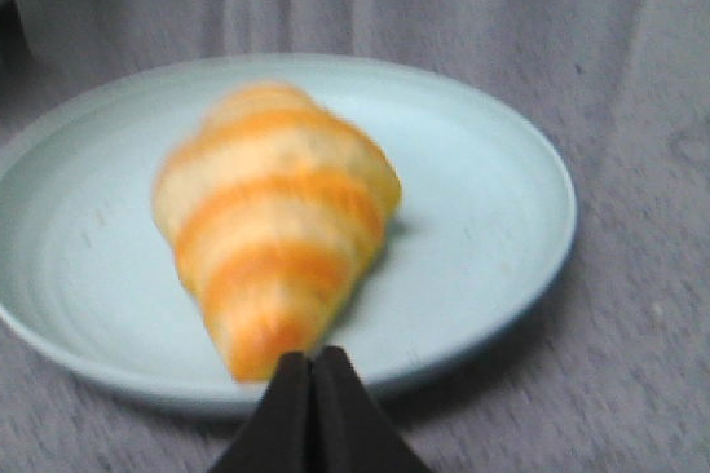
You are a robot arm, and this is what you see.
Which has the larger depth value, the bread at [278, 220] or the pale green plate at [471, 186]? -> The pale green plate.
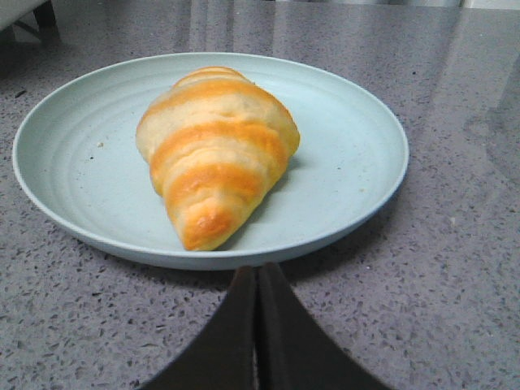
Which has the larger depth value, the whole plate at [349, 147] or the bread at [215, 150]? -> The whole plate.
